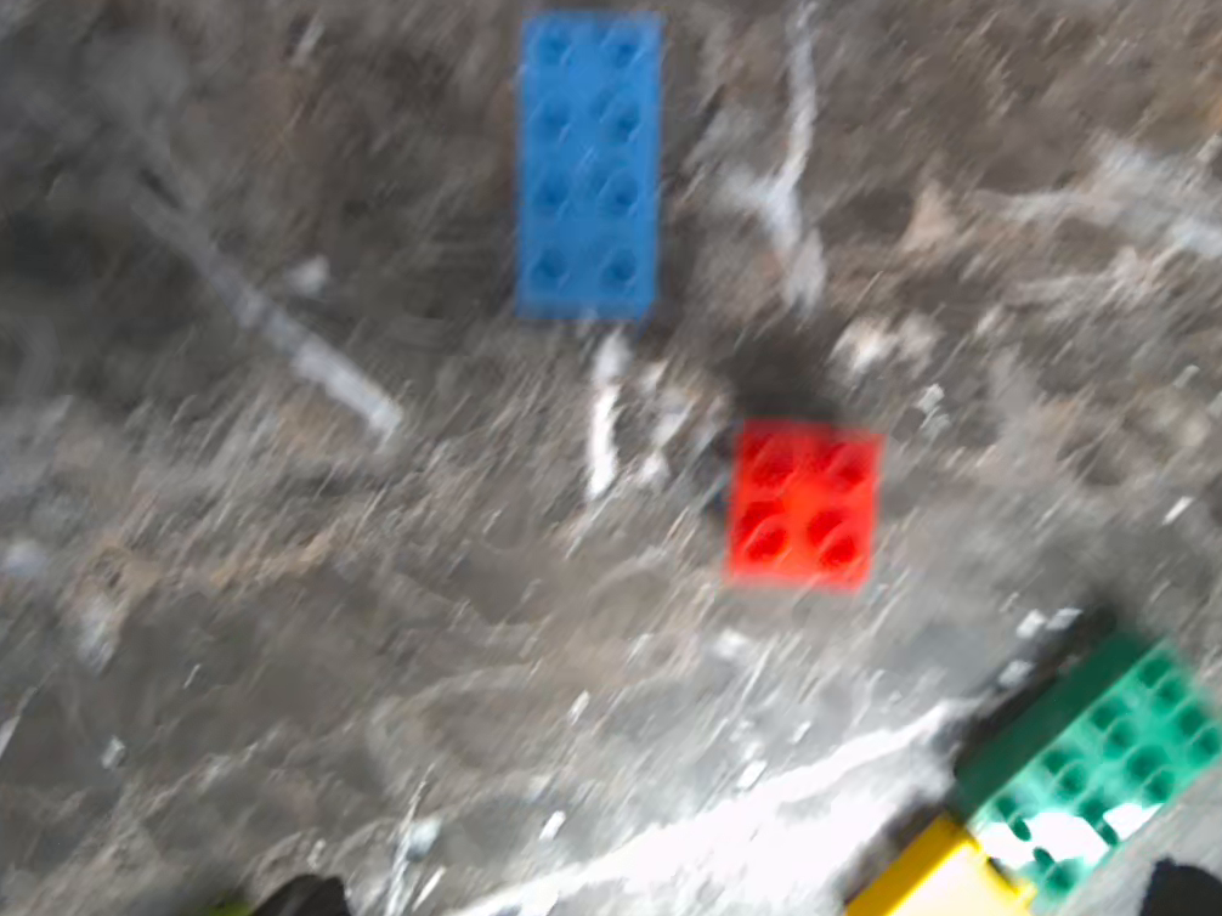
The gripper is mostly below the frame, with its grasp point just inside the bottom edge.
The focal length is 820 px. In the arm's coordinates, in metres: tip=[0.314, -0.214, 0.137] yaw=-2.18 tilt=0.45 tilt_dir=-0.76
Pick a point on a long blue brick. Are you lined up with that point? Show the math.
Long blue brick: at (592, 163)
Going straight down, the gripper lands at: (700, 632)
Offset right in the image ≈ -0.026 m
Offset up in the image ≈ 0.110 m
Image right, in the arm's axes = (cos(yaw), sin(yaw)) = (cos(-2.18), sin(-2.18)) = (-0.572, -0.820)
Image up, in the arm's axes = (-sin(yaw), cos(yaw)) = (0.820, -0.572)
Move = offset right × image right + offset up × image up = -0.026 × (-0.572, -0.820) + 0.110 × (0.820, -0.572) = (0.105, -0.042) m
Target = tip + move = (0.314, -0.214) + (0.105, -0.042) = (0.419, -0.256) m
Distance to move = √(0.105² + (-0.042)²) = 0.113 m
Lined up (within 0.02 m)? 0.113 ≥ 0.02, so no
